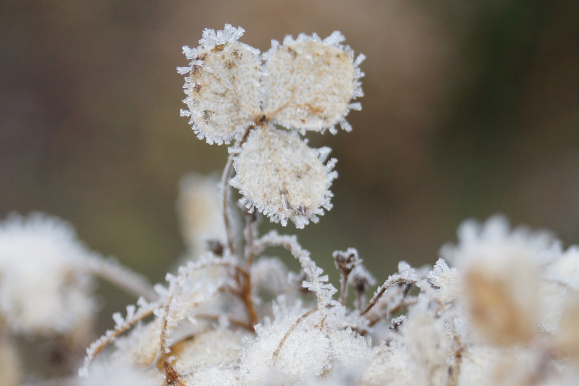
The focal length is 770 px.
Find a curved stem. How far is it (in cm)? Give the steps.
Location: (228, 188)
Opposite edges: (229, 252), (249, 127)
Size in the image = sqrt((249 - 229)^2 + (252 - 127)^2) = 127 px
True size: about 1.5 cm
Depth = focal length * true size / size in the image = 770 * 1.5 / 127 = 9.1 cm
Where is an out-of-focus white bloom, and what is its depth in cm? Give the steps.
Location: (501, 278)
Opposite edges: (491, 217), (511, 344)
Size in the image = sqrt((511 - 491)^2 + (344 - 217)^2) = 129 px
True size: about 1.0 cm
Depth = focal length * true size / size in the image = 770 * 1.0 / 129 = 6.0 cm
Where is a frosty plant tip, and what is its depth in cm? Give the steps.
Location: (273, 115)
Opposite edges: (239, 27), (314, 221)
Size in the image = sqrt((314 - 239)^2 + (221 - 27)^2) = 208 px
True size: about 2.2 cm
Depth = focal length * true size / size in the image = 770 * 2.2 / 208 = 8.1 cm
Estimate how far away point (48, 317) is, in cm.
11.4
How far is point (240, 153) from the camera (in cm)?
8.0
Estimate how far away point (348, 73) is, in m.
0.08
